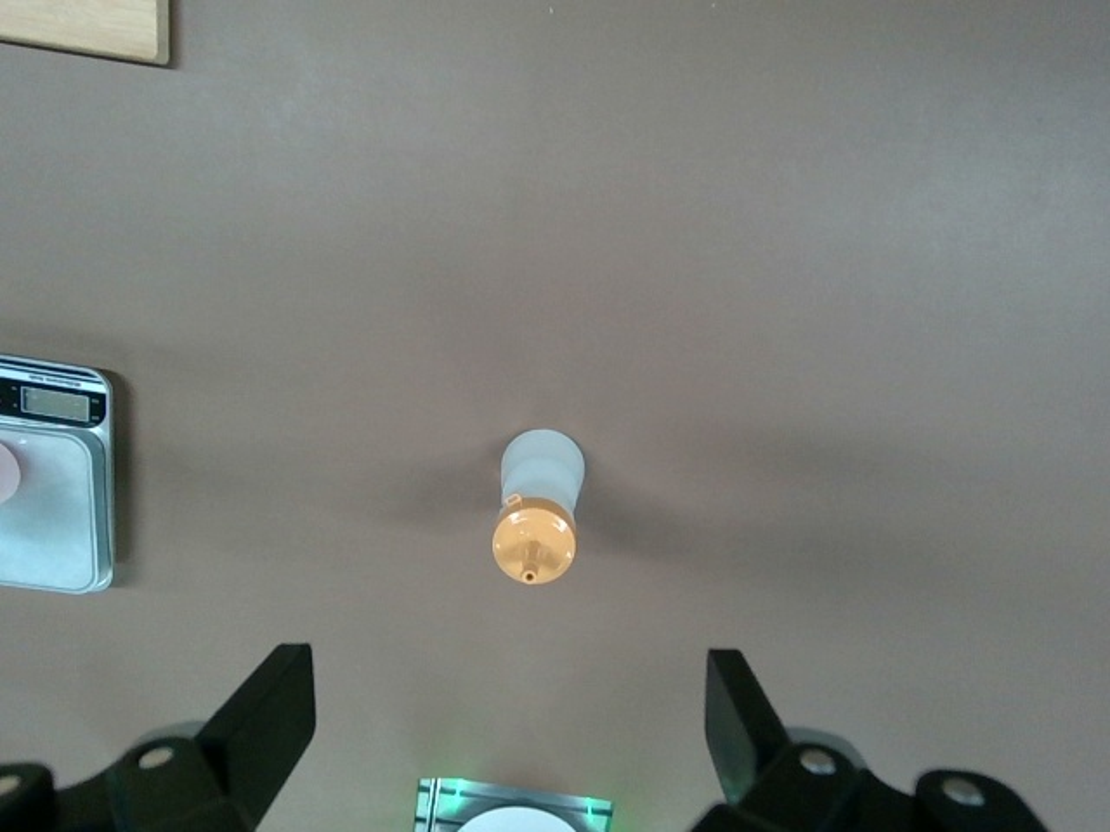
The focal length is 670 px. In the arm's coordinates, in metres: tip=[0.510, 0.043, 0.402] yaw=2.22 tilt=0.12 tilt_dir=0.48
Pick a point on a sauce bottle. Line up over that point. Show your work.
Sauce bottle: pixel (536, 508)
Where the gripper would land: (534, 503)
Error right in the image ≈ 0.001 m
Error up in the image ≈ -0.002 m
Image right, in the arm's axes = (cos(yaw), sin(yaw)) = (cos(2.22), sin(2.22)) = (-0.605, 0.797)
Image up, in the arm's axes = (-sin(yaw), cos(yaw)) = (-0.797, -0.605)
Move = error right × image right + error up × image up = 0.001 × (-0.605, 0.797) + (-0.002) × (-0.797, -0.605) = (0.001, 0.002) m
Goal = tip + move = (0.510, 0.043) + (0.001, 0.002) = (0.511, 0.045) m
Length of the move = √(0.001² + 0.002²) = 0.002 m
Already lined up (within 0.02 m)? 0.002 < 0.02, so yes
